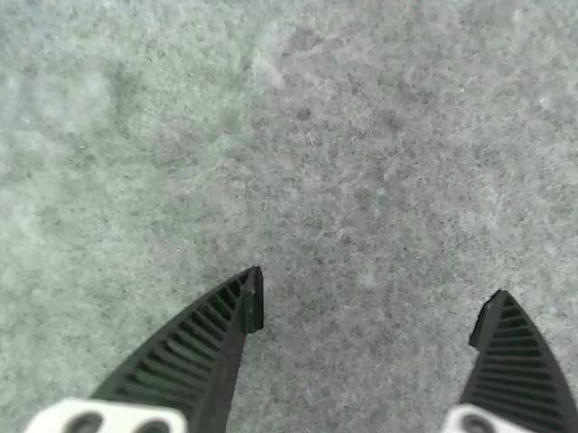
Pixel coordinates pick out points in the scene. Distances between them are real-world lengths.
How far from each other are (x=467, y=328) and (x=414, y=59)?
3.80 inches

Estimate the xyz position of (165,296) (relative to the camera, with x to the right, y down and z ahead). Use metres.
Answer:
(-0.042, 0.025, 0.129)

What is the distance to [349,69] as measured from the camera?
143 millimetres

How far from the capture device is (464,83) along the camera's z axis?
14.8 centimetres

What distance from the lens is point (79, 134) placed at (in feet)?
0.428

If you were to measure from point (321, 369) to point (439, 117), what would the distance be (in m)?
0.096

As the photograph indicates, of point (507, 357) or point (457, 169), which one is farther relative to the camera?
point (457, 169)

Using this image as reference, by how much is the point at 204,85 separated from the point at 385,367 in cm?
11.2

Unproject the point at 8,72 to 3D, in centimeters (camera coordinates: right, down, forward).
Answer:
(-9.2, -4.6, 12.9)

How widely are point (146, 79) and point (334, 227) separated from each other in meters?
0.079

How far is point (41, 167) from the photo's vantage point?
12.8 cm

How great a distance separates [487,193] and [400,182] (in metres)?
0.032

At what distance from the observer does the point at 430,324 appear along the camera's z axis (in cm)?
13.9

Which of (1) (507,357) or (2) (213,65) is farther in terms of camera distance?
(2) (213,65)

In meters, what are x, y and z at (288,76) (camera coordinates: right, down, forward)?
(-0.003, -0.048, 0.140)

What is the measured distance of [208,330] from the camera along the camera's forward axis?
0.099 metres

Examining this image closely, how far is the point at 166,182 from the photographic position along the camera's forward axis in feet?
0.434

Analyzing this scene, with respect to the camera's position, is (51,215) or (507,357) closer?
(507,357)

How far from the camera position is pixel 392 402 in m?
0.135

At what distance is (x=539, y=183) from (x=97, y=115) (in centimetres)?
15.5

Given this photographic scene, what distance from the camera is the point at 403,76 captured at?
0.477 feet
